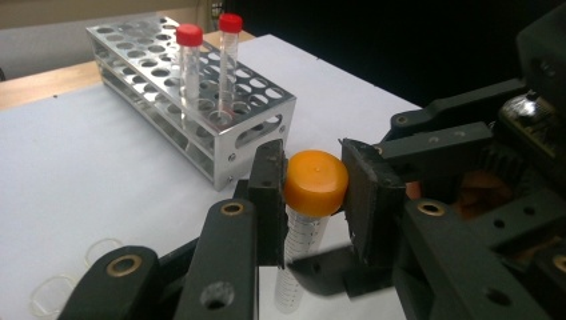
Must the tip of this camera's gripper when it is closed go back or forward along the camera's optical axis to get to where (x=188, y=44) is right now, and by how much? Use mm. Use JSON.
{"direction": "forward", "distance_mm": 118}

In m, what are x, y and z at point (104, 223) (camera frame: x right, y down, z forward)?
(-0.151, 0.054, 0.244)

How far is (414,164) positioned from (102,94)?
387mm

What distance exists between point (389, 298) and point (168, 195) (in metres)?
0.213

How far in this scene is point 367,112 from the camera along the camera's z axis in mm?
436

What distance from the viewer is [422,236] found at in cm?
6.2

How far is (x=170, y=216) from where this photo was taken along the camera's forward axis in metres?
0.258

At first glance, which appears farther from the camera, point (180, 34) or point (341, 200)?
point (180, 34)

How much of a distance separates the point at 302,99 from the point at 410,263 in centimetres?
38.2

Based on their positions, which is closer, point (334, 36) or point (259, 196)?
point (259, 196)

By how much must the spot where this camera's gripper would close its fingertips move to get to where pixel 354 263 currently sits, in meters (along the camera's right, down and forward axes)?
(0.015, 0.033, -0.013)

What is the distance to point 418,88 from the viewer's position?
1012 mm

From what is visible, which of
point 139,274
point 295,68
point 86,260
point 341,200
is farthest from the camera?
point 295,68

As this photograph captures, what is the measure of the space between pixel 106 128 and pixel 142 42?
0.109 metres

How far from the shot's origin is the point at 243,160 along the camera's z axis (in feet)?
0.949

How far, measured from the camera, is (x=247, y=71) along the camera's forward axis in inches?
12.76

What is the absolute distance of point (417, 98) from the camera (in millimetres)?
1031

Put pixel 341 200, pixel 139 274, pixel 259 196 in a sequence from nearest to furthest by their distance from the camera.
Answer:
pixel 139 274
pixel 259 196
pixel 341 200

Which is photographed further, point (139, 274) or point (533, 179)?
point (533, 179)

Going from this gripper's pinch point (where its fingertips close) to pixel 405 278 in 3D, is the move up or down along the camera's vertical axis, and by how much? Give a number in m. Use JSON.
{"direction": "down", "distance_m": 0.028}

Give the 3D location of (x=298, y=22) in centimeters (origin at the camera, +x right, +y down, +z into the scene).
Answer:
(6.5, -59.0, 123.1)

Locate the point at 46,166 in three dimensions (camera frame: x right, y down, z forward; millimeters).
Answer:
(-228, 6, 277)

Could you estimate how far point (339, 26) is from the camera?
43.74 inches

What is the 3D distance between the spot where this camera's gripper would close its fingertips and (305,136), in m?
0.263

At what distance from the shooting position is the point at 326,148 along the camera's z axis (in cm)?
36.0

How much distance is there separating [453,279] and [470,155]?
0.303 feet

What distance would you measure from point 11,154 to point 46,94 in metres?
0.141
